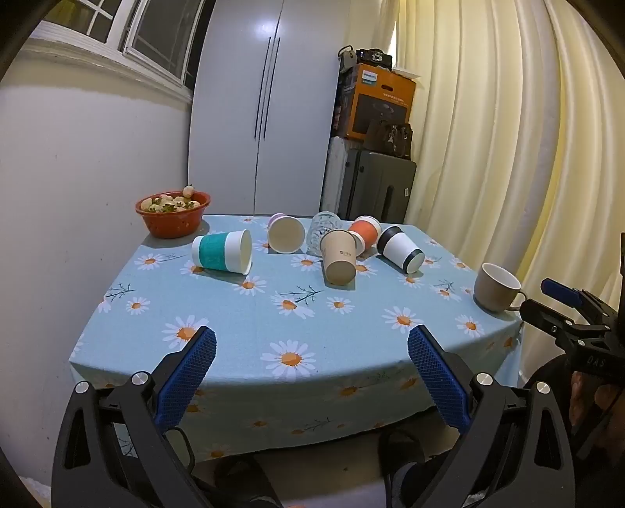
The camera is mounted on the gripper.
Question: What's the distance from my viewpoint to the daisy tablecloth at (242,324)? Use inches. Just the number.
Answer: 11.5

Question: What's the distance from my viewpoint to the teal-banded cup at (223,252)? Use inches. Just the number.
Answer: 14.0

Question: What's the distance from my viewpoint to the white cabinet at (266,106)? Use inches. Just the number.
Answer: 54.5

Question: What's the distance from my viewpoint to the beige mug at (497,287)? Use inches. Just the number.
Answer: 13.7

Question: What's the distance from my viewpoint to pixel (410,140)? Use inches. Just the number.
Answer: 51.1

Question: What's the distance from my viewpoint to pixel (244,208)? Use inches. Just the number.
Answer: 67.7

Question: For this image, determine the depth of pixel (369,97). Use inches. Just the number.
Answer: 48.9

